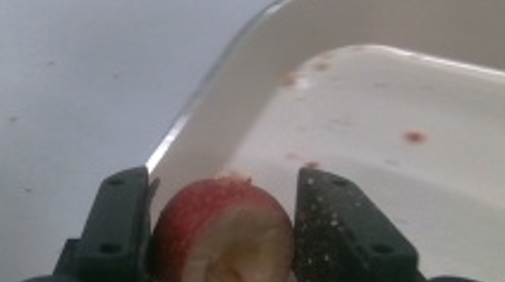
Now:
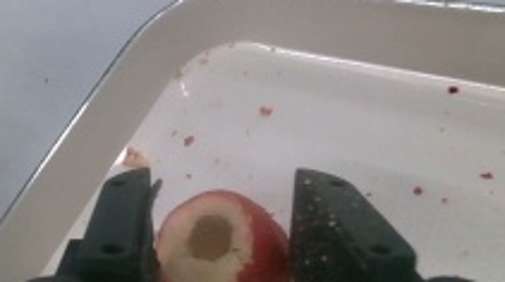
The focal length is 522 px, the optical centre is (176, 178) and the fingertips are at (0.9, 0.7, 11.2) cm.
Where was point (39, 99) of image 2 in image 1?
[109, 97]
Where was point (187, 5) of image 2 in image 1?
out of view
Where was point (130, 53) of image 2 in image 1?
[238, 54]
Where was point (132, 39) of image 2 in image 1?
[242, 34]
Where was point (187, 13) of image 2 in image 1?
[306, 7]
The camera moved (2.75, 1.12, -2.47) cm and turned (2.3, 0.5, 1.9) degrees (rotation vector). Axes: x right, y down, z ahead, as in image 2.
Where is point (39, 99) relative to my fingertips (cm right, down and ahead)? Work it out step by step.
Same point in image 1: (109, 97)
Lens distortion: small
With the camera's turn undone = (109, 97) rotated by (-2.3, -0.5, -1.9) degrees = (102, 121)
Parallax in x = 102 - 39 = 63 px
Pixels from centre = 102 - 176 = -74 px
Depth = (focal length × move right - pixels from centre × move ahead) / parallax = (522 × 2.75 - (-74) × (-2.47)) / 63 = (1435.5 - 182.78) / 63 = 1252.72 / 63 = 19.9 cm
Right of the camera = (x - centre x) × depth / focal length = (39 - 176) × 19.9 / 522 = -5.2 cm
Down from the camera = (y - centre y) × depth / focal length = (99 - 178) × 19.9 / 522 = -3.0 cm
From the fingertips = (right, down, depth) - fingertips = (-5.2, -3.0, 19.9) - (0.9, 0.7, 11.2) = (-6.1, -3.7, 8.7) cm
Between the fingers? no
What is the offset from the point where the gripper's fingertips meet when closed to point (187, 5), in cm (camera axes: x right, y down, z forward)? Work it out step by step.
Same point in image 1: out of view, so can't triangulate
Depth by eye ≈ 15.9 cm
Right of the camera = (x - centre x) × depth / focal length = (187 - 176) × 15.9 / 522 = 0.3 cm
Down from the camera = (y - centre y) × depth / focal length = (5 - 178) × 15.9 / 522 = -5.3 cm
From the fingertips = (right, down, depth) - fingertips = (0.3, -5.3, 15.9) - (0.9, 0.7, 11.2) = (-0.6, -6.0, 4.7) cm
Between the fingers? no
